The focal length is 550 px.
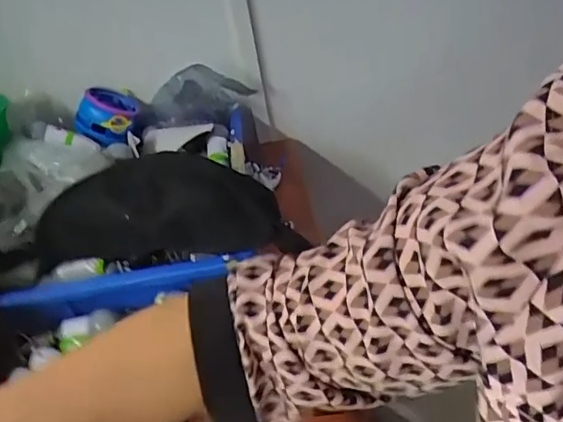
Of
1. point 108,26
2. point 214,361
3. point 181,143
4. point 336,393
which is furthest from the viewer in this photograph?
point 181,143

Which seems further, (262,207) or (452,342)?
(262,207)

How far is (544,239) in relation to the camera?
19.1 cm

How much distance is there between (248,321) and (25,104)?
0.58 meters

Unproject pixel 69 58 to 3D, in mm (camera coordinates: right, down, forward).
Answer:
(-305, -219, 795)

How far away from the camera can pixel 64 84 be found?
888mm

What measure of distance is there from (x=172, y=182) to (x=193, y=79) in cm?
19.9

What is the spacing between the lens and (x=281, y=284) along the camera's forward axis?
32.9 cm

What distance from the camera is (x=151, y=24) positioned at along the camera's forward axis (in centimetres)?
54.3

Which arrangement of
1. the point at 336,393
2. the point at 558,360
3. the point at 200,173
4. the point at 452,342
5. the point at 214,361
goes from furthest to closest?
1. the point at 200,173
2. the point at 214,361
3. the point at 336,393
4. the point at 452,342
5. the point at 558,360

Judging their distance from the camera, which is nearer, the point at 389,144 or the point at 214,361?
the point at 214,361

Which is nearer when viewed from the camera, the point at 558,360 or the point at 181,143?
the point at 558,360

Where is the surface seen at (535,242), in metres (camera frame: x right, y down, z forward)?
(0.088, 0.011, 0.192)

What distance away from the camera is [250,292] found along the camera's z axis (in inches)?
13.34

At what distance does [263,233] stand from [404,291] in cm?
30.8

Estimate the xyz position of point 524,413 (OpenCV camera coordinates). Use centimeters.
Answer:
(9.8, 8.2, 22.3)

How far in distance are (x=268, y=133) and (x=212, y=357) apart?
1.695 feet

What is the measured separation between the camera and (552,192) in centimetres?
18.0

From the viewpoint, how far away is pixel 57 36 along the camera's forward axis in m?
0.75

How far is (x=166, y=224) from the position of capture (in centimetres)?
56.5

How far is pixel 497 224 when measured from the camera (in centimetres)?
19.0

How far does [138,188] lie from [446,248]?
0.41 meters

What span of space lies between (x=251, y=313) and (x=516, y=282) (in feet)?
0.57
